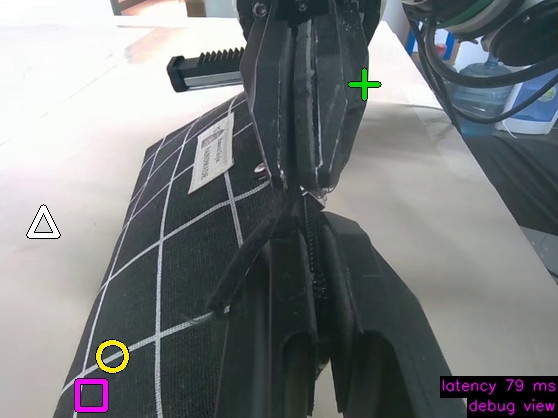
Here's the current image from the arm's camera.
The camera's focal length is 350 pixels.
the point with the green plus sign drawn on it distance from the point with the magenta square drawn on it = 13.3 cm
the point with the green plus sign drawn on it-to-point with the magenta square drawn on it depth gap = 3.2 cm
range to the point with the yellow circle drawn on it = 12.3 cm
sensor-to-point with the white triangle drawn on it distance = 22.9 cm
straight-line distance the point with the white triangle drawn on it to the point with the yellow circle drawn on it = 15.2 cm
